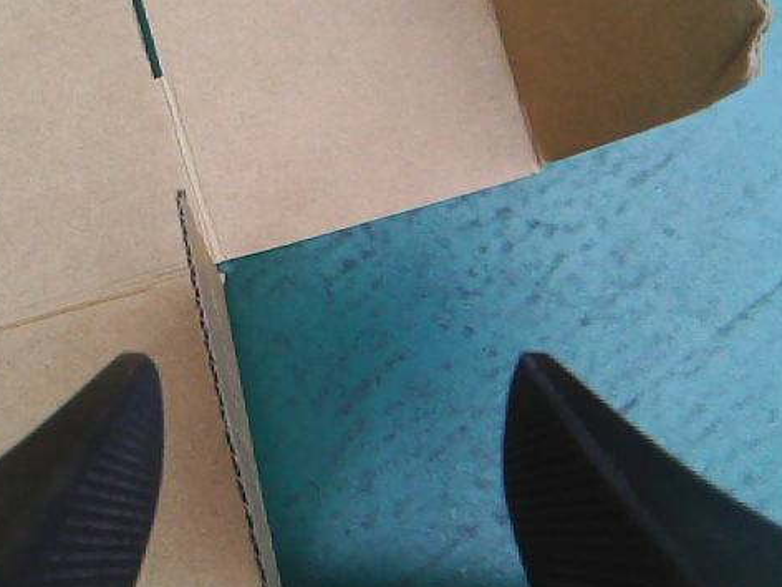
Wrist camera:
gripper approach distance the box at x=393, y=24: 15 cm.
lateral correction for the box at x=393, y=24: Right.
